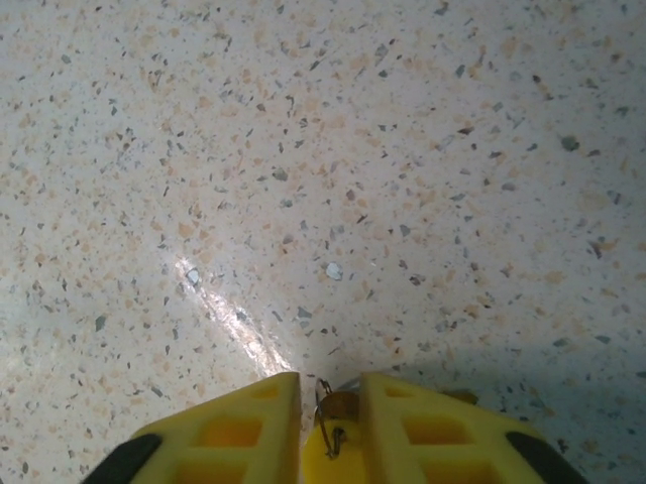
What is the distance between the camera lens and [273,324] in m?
0.105

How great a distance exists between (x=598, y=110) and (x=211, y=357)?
11.3 cm

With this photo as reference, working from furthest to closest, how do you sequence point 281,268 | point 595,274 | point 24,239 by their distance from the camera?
point 24,239 > point 281,268 > point 595,274

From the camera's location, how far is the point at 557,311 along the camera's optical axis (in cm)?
8.7

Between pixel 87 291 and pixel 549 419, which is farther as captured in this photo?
pixel 87 291

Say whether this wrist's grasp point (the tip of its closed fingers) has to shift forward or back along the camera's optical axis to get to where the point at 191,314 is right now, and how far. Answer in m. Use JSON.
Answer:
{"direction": "forward", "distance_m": 0.019}

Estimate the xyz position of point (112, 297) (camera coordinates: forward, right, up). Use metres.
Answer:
(0.120, -0.065, -0.016)

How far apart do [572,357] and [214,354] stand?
88 millimetres

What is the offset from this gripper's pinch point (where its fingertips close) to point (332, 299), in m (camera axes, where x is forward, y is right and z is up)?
(0.008, 0.001, 0.021)

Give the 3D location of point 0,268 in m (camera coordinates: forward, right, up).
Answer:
(0.133, -0.110, -0.008)

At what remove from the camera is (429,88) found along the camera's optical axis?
0.098 meters

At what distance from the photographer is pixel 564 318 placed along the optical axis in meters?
0.086

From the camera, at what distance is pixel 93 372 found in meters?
0.120

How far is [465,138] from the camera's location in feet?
0.311

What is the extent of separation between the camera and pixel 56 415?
0.402ft

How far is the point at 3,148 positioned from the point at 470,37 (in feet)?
0.507

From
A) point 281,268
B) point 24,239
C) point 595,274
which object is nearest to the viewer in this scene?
point 595,274

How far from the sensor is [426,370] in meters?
0.094

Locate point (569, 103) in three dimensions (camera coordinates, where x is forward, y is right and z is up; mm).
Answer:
(89, 56, 33)

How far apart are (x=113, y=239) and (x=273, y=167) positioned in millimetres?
56

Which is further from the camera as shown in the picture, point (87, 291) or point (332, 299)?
point (87, 291)

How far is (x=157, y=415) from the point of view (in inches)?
4.44

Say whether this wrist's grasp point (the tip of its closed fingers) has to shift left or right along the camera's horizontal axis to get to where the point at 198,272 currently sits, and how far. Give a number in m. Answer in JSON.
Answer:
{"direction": "left", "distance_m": 0.037}

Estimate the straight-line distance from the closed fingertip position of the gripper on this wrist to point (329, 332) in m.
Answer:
0.015

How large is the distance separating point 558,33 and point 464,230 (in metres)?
0.050

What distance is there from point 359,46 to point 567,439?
10.6 cm

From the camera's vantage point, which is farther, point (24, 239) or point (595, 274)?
point (24, 239)
